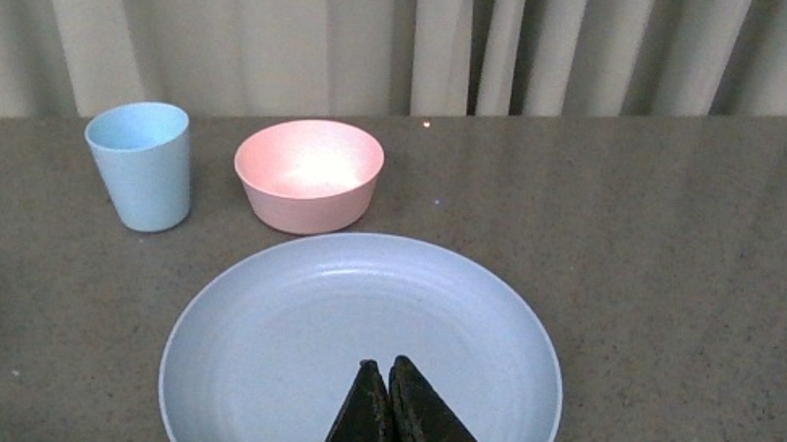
**Question:** Please work out how wide the cup at column 135, row 187 is. I need it in centimeters. Round it.
**Answer:** 6 centimeters.

**Question:** which is nearer, the plate at column 264, row 352 or the cup at column 135, row 187
**Answer:** The plate.

**Question:** How big is the cup at column 135, row 187 along its longest side? I need it in centimeters. Round it.
**Answer:** 10 centimeters.

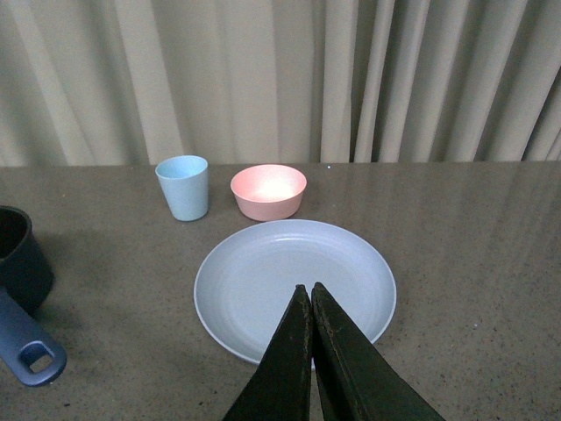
**Question:** which is nearer, the cup at column 180, row 190 or the plate at column 248, row 278
**Answer:** The plate.

